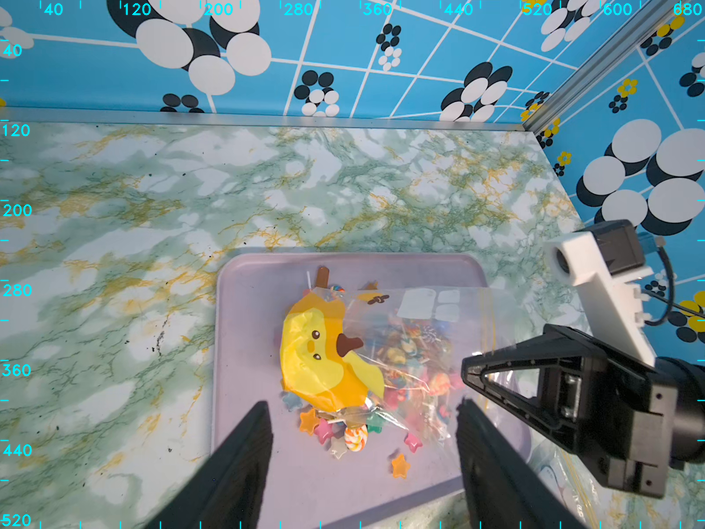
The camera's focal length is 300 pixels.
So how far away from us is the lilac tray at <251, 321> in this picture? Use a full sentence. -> In camera coordinates, the lilac tray at <251, 321> has a depth of 334 millimetres.
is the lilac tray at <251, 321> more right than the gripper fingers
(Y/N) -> N
